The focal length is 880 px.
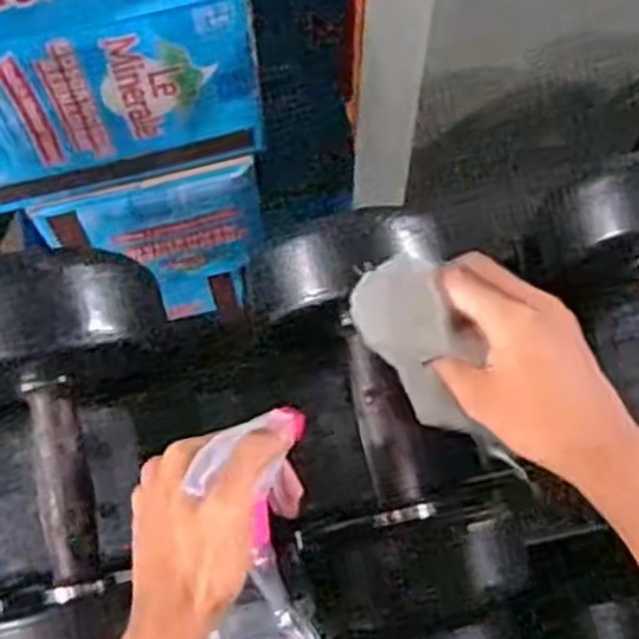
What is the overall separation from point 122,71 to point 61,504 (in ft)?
1.640

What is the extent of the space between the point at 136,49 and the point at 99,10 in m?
0.048

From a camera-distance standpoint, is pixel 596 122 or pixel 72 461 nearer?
pixel 72 461

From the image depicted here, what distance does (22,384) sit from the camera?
0.555 meters

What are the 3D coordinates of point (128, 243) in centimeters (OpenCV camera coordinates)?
(-24.3, -9.5, 112.7)

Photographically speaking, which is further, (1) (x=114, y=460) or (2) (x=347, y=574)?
(2) (x=347, y=574)

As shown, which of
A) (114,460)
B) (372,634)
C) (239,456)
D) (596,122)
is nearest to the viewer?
(239,456)

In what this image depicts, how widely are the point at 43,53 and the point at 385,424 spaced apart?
1.721ft

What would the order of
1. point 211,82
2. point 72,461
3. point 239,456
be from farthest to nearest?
point 211,82
point 72,461
point 239,456

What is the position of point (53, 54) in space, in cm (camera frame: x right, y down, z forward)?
(-25.4, -25.2, 85.0)

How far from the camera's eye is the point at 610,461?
1.432 feet

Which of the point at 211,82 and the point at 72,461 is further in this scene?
the point at 211,82

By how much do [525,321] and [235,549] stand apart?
0.608 ft

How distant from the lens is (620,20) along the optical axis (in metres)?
0.761

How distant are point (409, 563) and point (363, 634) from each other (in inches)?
2.78

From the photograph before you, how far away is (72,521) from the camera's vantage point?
0.548m

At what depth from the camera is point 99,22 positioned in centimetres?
84.7

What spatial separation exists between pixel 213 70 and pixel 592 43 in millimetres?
378

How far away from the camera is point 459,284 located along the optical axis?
1.527 ft

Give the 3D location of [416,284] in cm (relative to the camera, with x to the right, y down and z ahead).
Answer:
(5.1, -1.8, 46.4)

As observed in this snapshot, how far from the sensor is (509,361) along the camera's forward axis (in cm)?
45.1

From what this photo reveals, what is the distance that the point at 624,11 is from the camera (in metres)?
0.757

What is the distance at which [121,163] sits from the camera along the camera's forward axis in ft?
3.405
